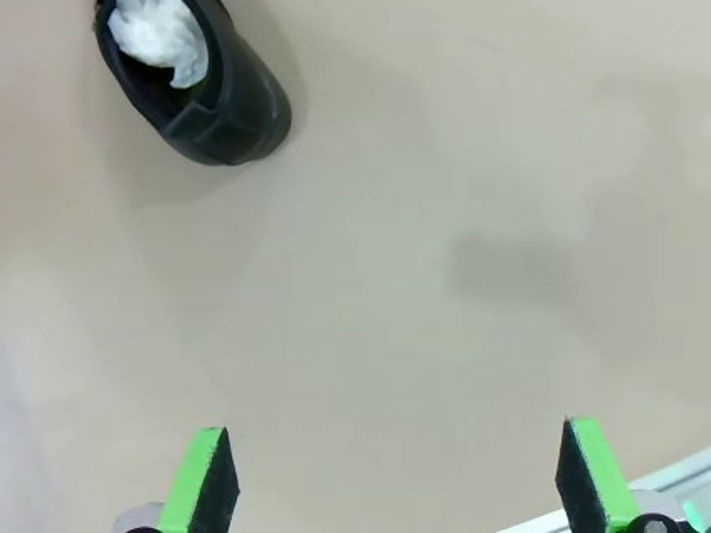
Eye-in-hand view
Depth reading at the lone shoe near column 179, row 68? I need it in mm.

361

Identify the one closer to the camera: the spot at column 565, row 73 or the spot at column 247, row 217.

spot at column 565, row 73

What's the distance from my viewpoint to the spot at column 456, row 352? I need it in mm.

378

